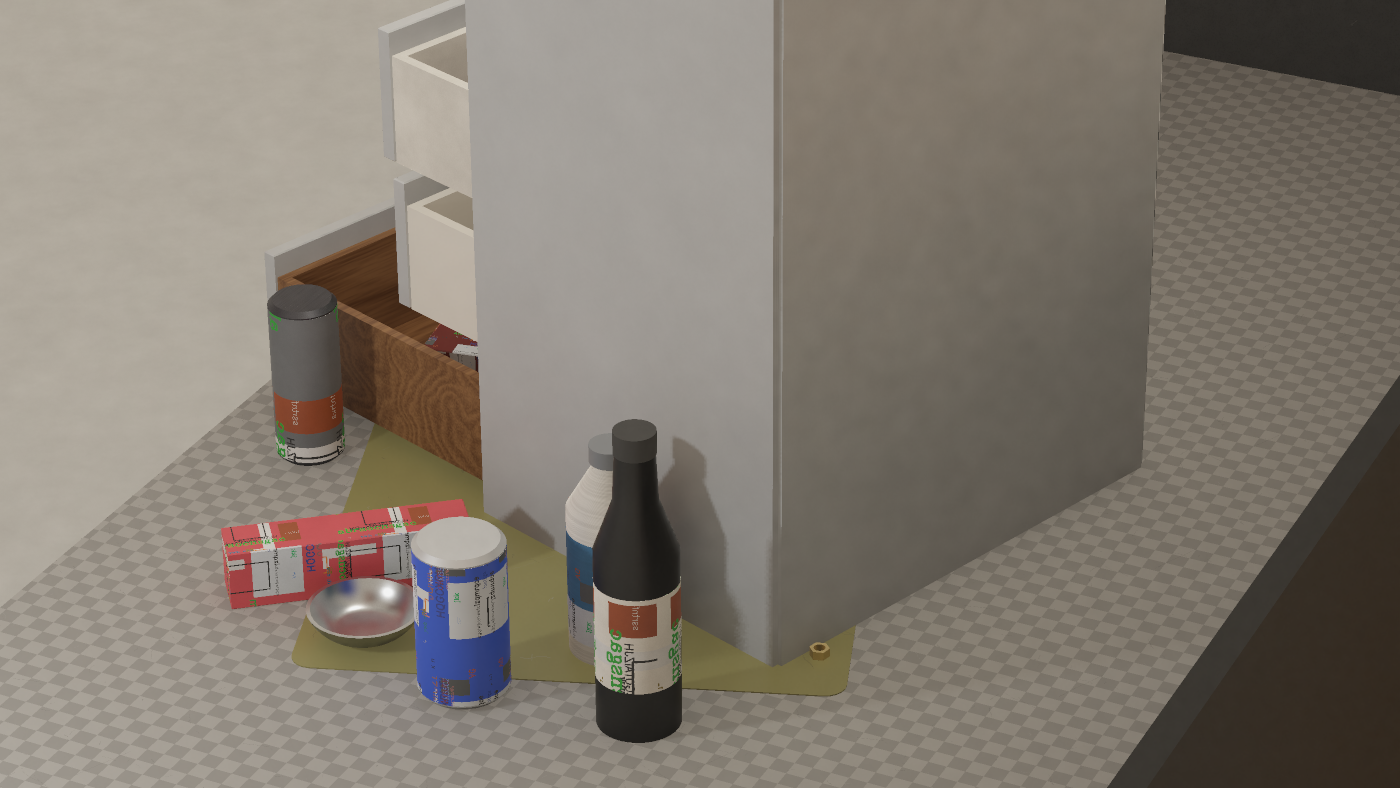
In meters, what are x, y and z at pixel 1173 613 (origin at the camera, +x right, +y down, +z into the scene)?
(0.342, 0.158, 3.038)

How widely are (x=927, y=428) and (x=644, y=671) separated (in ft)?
0.96

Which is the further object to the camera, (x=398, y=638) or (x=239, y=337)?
(x=239, y=337)

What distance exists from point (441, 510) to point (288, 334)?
0.659 feet

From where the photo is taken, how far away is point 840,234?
112.41 inches

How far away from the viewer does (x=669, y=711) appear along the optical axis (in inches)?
113.98

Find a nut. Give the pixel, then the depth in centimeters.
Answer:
[819,651], 298.3 centimeters

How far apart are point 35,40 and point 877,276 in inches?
109.00

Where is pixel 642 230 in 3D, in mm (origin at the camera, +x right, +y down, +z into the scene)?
(-40, -113, 2909)

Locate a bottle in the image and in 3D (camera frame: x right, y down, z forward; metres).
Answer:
(637,598), at (-0.042, 0.138, 2.840)

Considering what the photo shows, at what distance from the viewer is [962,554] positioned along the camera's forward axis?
10.137ft

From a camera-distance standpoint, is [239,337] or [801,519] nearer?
[801,519]

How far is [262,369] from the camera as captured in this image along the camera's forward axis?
4685 millimetres

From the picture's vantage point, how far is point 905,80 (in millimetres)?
2847

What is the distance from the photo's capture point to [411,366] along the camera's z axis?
320.1cm

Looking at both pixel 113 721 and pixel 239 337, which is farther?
pixel 239 337

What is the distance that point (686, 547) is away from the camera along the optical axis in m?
3.00

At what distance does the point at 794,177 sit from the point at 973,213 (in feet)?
0.67

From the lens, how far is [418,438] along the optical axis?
322.9cm
